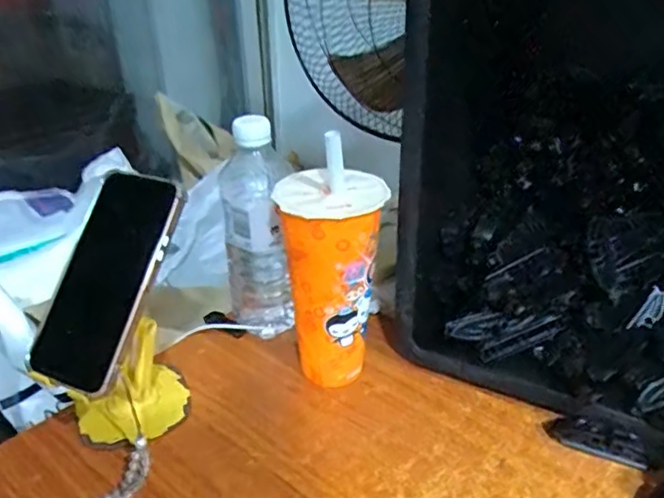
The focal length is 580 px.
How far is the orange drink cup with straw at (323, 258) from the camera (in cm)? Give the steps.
Opposite edges: (340, 136), (303, 372)
Actual size ≈ 20.1 cm
Apparent size = √((340 - 303)² + (372 - 136)²) = 239 px
Distance = focal length × actual size / apparent size = 580 × 20.1 / 239 = 48.8 cm
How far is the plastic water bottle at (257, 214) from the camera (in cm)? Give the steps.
Opposite edges: (260, 115), (260, 337)
Actual size ≈ 21.0 cm
Apparent size = 337 - 115 = 222 px
Distance = focal length × actual size / apparent size = 580 × 21.0 / 222 = 54.9 cm
